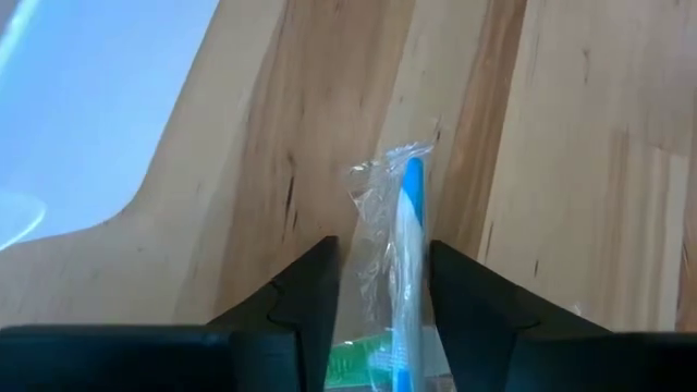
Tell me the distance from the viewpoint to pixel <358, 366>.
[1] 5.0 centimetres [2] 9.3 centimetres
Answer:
2
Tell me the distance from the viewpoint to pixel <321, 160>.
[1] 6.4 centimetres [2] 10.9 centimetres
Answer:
2
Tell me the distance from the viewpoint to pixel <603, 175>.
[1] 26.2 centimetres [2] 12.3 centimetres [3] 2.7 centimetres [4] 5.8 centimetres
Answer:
2
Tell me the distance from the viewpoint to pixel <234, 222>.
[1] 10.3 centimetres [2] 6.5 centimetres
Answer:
1
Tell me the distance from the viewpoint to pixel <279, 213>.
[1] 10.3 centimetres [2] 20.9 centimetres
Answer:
1
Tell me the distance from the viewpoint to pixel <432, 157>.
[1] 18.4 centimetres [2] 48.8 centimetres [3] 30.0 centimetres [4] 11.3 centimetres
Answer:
4
